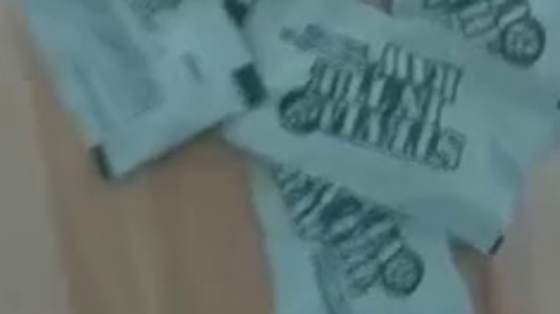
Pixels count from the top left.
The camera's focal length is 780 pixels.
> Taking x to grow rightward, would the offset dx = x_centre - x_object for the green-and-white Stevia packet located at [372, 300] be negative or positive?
Negative.
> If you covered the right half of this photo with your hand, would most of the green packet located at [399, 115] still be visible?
No.
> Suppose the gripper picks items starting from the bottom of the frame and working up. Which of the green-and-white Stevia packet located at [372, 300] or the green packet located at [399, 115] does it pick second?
The green packet.
